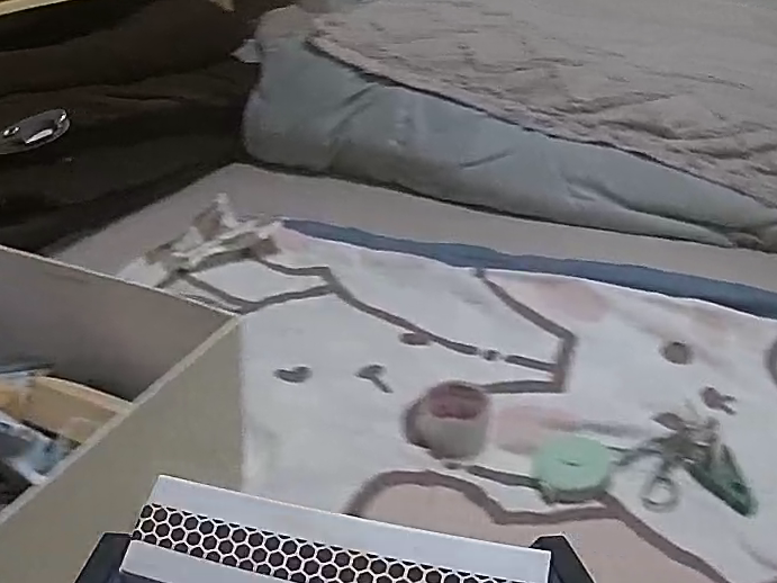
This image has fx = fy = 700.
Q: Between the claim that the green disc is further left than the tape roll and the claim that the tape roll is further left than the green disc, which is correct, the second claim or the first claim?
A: the second claim
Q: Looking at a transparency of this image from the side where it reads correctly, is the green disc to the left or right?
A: right
